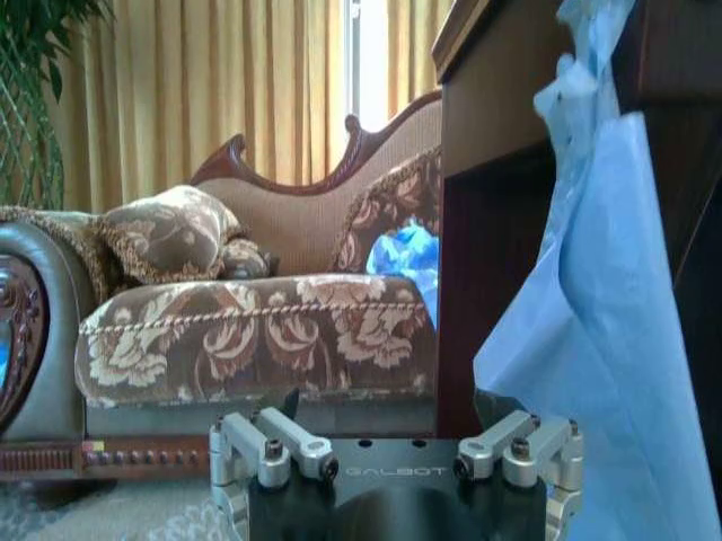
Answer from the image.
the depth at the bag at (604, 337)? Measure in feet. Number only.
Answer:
0.6
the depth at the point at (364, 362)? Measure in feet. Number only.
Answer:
3.0
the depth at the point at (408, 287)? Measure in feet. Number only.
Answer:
3.2
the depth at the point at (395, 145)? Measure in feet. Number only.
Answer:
6.1
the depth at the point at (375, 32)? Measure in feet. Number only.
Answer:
7.8
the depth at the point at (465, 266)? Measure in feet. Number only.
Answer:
2.0
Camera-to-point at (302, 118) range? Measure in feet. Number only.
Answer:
8.0
